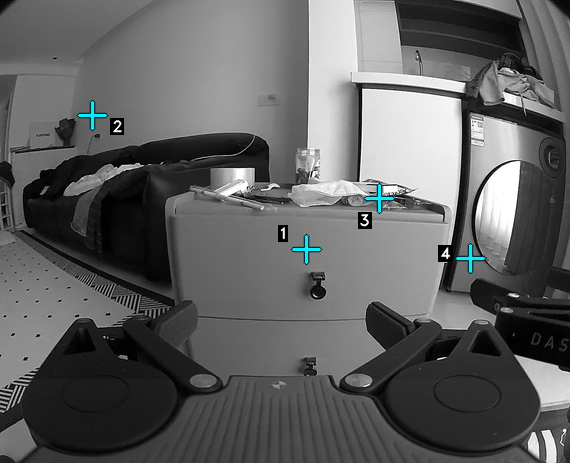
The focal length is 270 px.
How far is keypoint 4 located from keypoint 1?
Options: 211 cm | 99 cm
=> 99 cm
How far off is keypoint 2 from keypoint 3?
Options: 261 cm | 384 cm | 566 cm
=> 384 cm
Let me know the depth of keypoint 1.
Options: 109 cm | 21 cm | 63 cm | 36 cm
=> 36 cm
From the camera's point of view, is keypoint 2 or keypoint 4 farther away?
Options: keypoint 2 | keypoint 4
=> keypoint 2
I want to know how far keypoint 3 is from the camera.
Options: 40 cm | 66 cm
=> 40 cm
